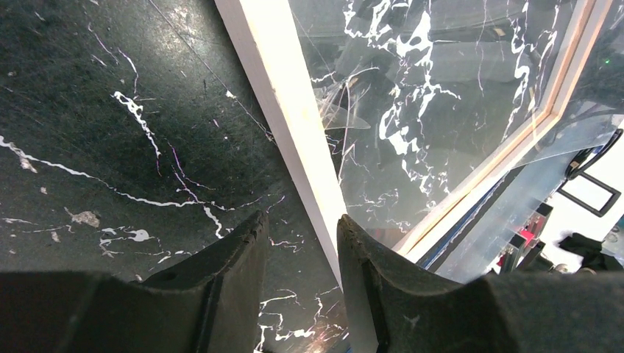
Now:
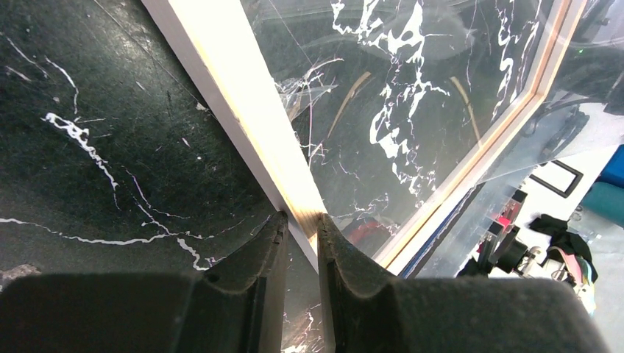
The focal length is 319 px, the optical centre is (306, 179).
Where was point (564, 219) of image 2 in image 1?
[598, 240]
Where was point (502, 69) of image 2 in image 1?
[518, 76]
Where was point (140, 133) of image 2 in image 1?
[181, 112]
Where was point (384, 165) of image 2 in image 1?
[393, 160]
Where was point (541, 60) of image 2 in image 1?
[560, 71]
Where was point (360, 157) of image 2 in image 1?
[370, 151]
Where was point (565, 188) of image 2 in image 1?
[600, 207]
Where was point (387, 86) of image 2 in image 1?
[396, 86]
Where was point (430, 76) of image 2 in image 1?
[440, 80]
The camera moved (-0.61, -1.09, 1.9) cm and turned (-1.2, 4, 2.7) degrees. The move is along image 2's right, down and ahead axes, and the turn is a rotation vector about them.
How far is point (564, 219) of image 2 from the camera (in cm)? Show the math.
In image 1: (598, 240)
Lens distortion: small
Corrected for the turn = (598, 240) rotated by (1.2, -4, -2.7) degrees = (561, 217)
Shift in x = 561 - 564 = -3 px, too small to triangulate
Depth by eye: about 204.0 cm
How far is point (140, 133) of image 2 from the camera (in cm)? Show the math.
In image 1: (181, 112)
Lens distortion: small
Corrected for the turn = (181, 112) rotated by (1.2, -4, -2.7) degrees = (151, 110)
Shift in y = 110 - 133 = -23 px
Pixels from centre = 110 - 179 = -69 px
Depth = (focal length * move down - pixels from centre * move ahead) / shift = (319 * (-1.09) - (-69) * 1.9) / (-23) = (-347.71 - (-131.1)) / (-23) = -216.61 / (-23) = 9.4 cm
